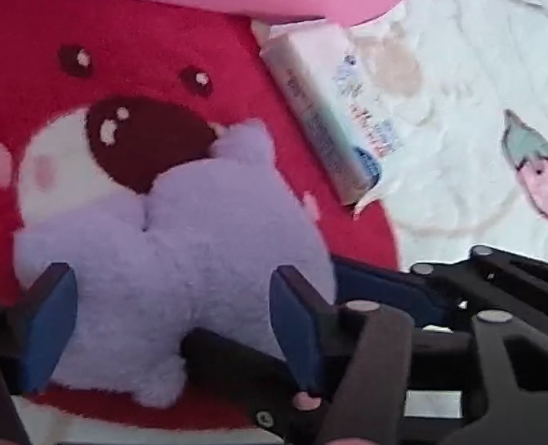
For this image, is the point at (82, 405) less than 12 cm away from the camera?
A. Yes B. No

B. No

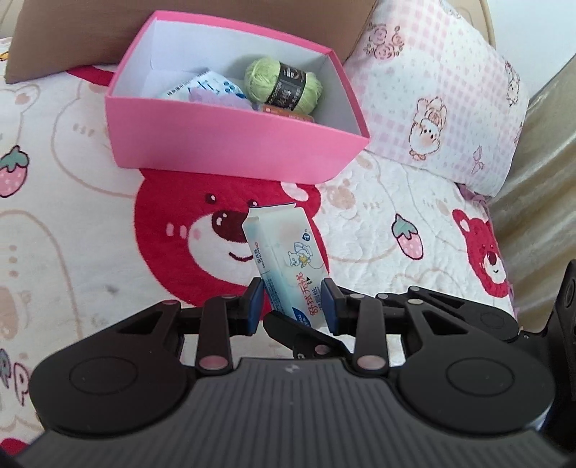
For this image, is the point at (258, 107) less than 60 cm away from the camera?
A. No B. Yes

B. Yes

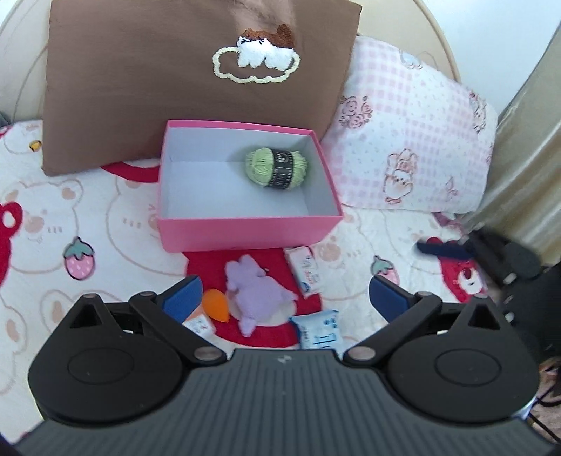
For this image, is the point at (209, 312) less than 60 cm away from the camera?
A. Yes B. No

A. Yes

